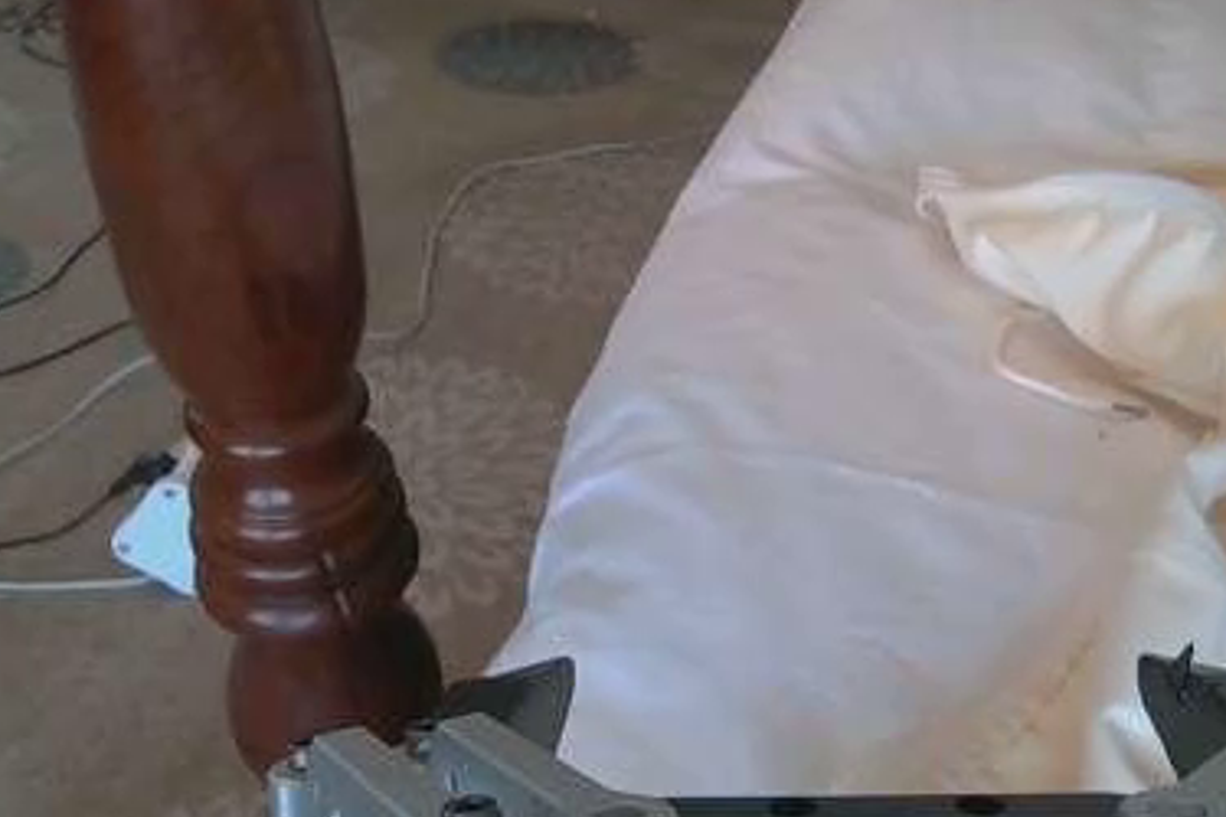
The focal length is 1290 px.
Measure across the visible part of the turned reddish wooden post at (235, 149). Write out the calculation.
Physical size ≈ 9.0 cm
Opposite edges: (97, 185), (341, 123)
Size in the image = √((341 − 97)² + (185 − 123)²) = 252 px
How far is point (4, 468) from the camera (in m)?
1.308
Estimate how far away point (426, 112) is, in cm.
206.4
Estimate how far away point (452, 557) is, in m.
1.259
